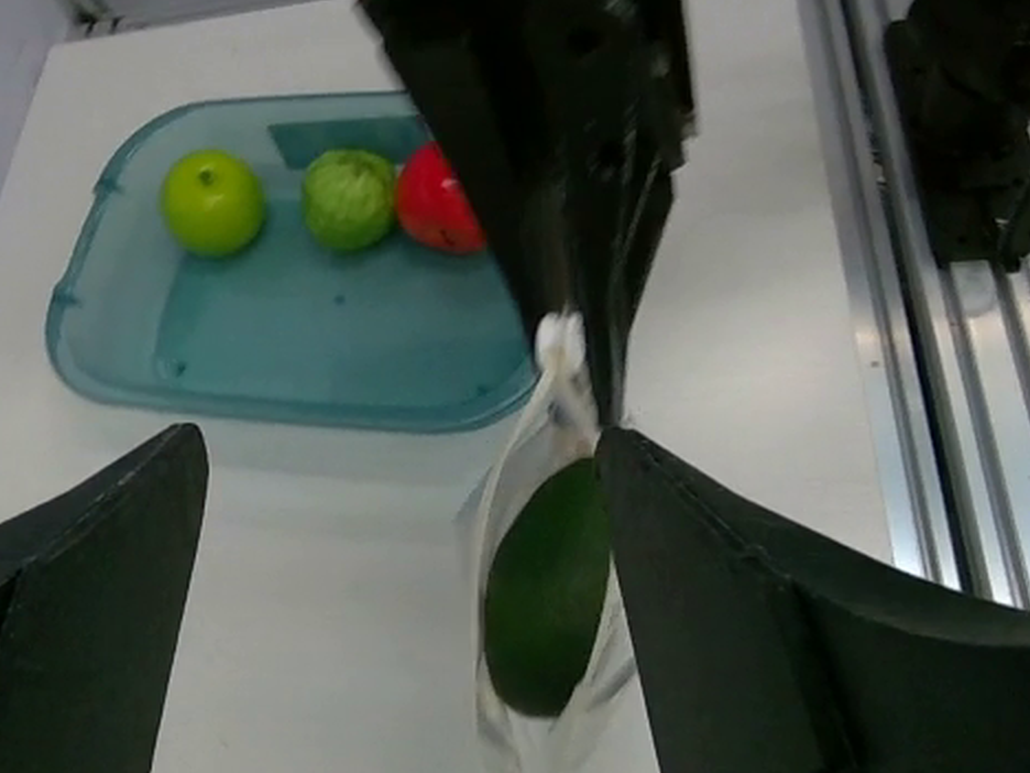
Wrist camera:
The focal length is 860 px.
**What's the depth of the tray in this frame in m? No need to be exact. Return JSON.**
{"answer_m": 0.62}

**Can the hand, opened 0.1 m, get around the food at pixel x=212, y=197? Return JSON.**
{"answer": true}

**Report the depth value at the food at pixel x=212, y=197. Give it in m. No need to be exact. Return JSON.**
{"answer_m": 0.63}

